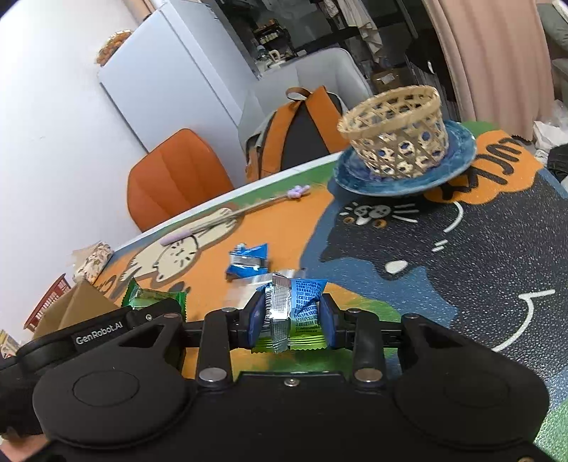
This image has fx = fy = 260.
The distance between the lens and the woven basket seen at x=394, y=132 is 20.1cm.
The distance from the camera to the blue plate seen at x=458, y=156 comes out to 20.4cm.
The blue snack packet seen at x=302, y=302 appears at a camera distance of 13.0cm.
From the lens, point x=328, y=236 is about 26.3cm away.
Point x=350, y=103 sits 60.9cm from the camera.
